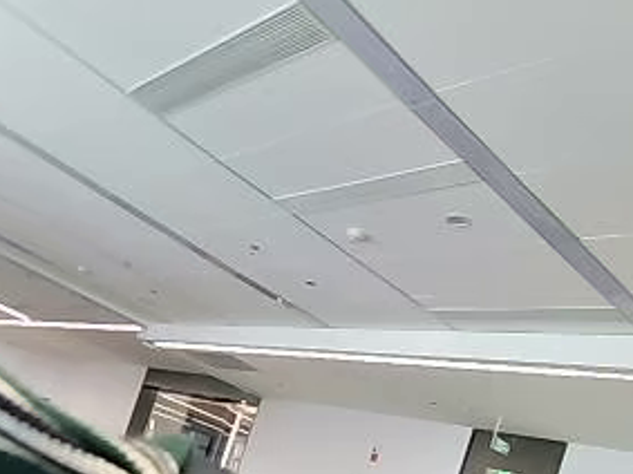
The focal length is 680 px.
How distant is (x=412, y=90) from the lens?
226.3cm

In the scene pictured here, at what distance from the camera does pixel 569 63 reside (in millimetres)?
2080

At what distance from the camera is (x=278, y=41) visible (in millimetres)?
2193

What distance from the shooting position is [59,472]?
6.6 centimetres
